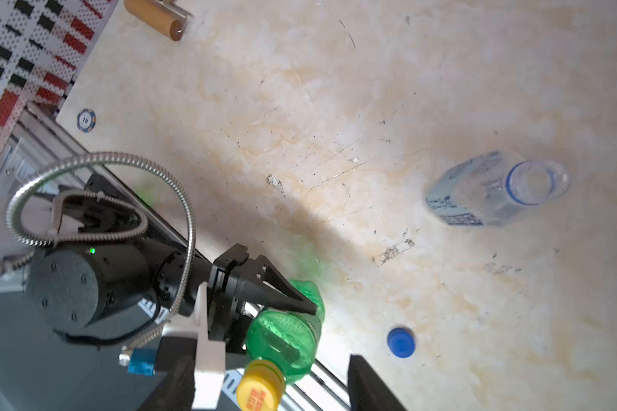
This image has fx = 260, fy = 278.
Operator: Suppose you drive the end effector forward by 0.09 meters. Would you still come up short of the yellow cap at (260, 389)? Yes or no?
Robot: no
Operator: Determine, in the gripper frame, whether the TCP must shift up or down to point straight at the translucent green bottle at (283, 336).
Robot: down
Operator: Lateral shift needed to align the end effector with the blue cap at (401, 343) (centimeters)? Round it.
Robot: right 17 centimeters
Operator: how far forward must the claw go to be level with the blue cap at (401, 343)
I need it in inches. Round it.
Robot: 7 inches
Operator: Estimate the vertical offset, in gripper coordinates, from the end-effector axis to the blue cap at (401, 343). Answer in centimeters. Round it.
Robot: down 19 centimeters
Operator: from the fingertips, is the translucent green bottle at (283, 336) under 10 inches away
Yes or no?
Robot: yes
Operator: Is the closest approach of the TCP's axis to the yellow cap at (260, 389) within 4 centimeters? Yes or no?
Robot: no
